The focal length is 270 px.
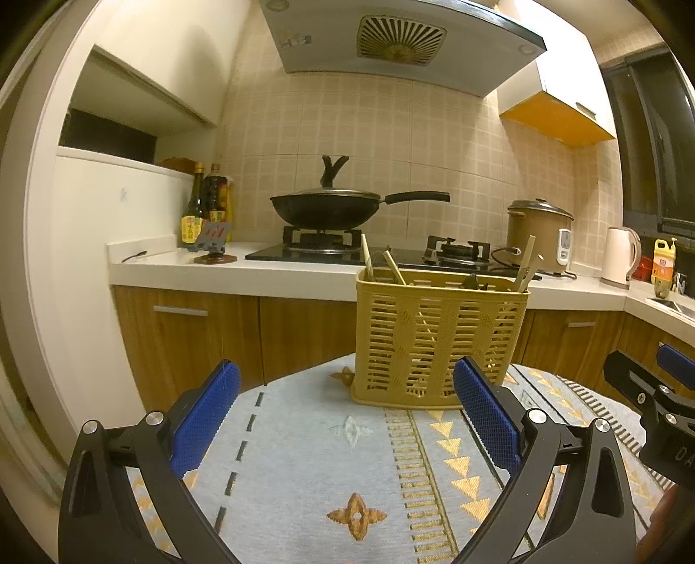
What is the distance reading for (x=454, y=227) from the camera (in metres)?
1.020

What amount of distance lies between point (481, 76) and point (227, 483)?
4.285 ft

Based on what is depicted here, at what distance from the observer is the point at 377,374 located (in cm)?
27.5

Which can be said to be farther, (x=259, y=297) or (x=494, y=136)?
(x=494, y=136)

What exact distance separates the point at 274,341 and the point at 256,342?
3.5cm

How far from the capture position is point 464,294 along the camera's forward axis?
0.233 m

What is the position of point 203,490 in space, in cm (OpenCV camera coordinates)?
(-11.8, 16.6, 14.6)

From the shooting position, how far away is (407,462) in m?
0.199

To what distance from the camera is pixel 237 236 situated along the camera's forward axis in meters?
1.000

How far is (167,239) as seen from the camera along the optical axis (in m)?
0.678

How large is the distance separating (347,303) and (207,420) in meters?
0.394

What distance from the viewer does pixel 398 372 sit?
0.268m

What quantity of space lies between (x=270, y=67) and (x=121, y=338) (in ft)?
3.802

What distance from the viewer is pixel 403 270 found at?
310 mm

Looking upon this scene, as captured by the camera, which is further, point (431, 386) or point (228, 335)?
point (228, 335)

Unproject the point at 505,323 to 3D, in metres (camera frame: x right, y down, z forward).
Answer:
(0.162, 0.037, 0.239)

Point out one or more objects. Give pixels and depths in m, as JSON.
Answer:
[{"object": "kitchen counter", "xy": [261, 273], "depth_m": 0.445}, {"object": "black wok", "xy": [325, 208], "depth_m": 0.626}, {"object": "patterned blue cloth", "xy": [348, 455], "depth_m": 0.210}, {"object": "tan slotted utensil basket", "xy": [439, 334], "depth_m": 0.249}]

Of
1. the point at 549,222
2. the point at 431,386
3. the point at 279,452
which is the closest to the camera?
the point at 279,452
